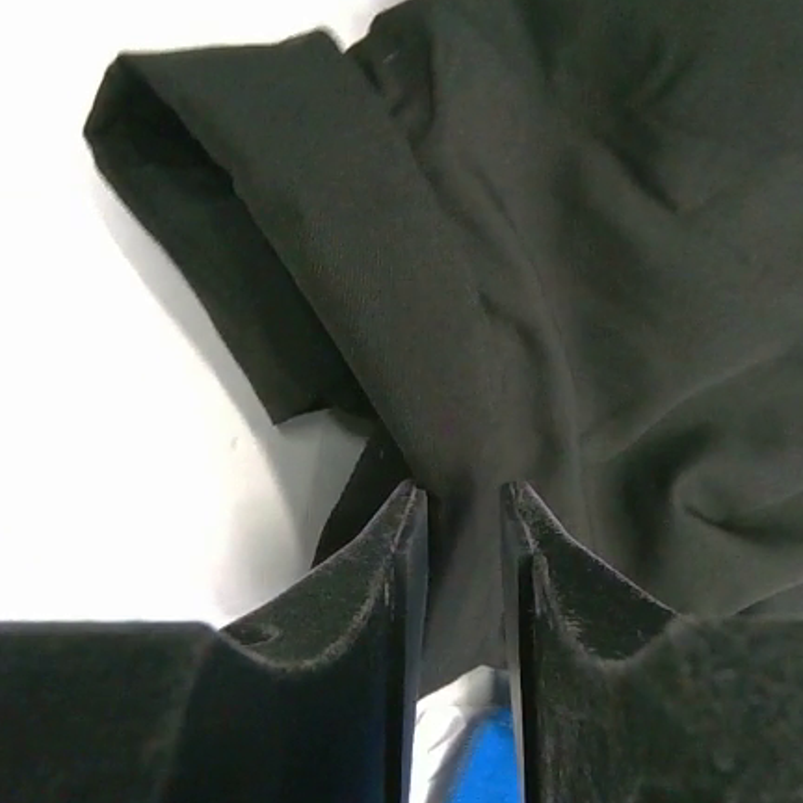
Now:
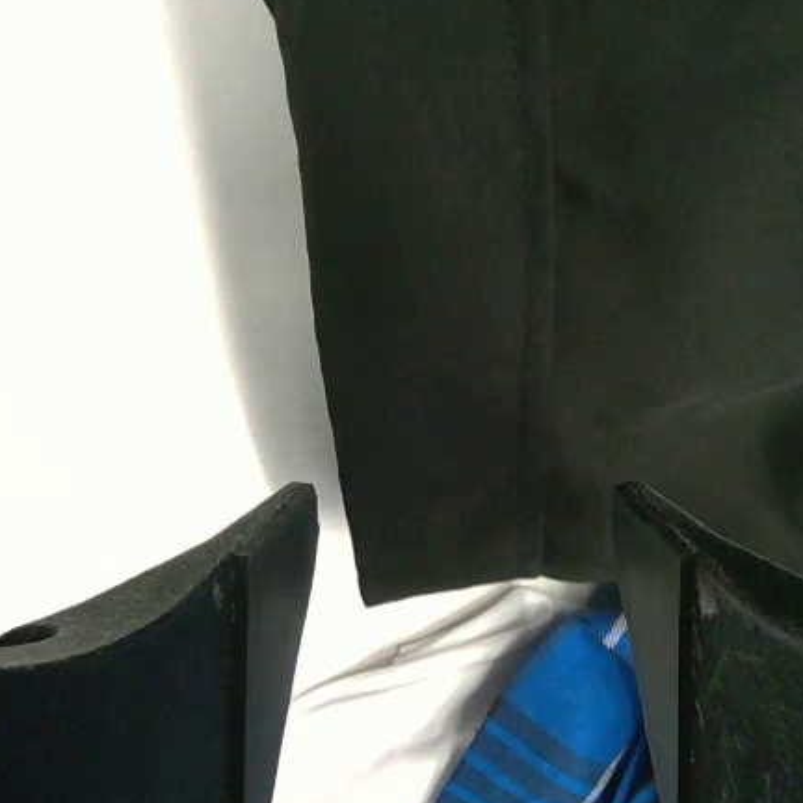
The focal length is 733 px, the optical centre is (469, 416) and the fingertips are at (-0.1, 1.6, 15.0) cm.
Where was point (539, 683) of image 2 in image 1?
[472, 785]
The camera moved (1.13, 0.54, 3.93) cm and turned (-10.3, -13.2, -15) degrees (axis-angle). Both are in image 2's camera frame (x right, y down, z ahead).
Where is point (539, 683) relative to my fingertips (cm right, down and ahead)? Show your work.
In image 1: (472, 785)
Lens distortion: too large to triangulate
Depth by eye ≈ 21.1 cm
Right of the camera = (x - centre x) · depth / focal length = (539 - 469) · 21.1 / 733 = 2.0 cm
Down from the camera = (y - centre y) · depth / focal length = (683 - 416) · 21.1 / 733 = 7.7 cm
From the fingertips = (right, down, depth) - fingertips = (2.0, 7.7, 21.1) - (-0.1, 1.6, 15.0) = (2.1, 6.1, 6.1) cm
Between the fingers? no
